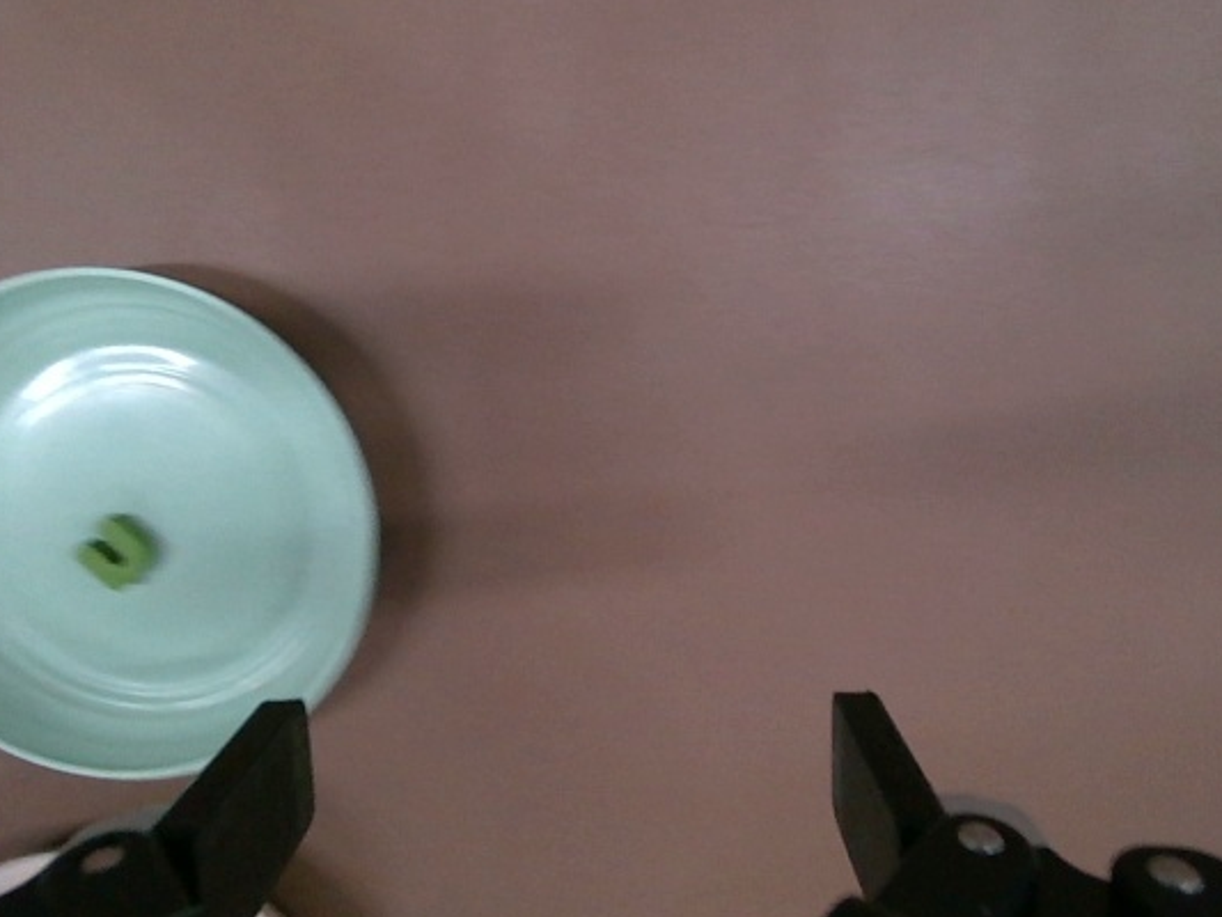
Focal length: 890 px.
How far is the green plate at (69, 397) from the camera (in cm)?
34.5
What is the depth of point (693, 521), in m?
0.360
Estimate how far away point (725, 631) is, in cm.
36.7
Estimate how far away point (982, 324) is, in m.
0.351
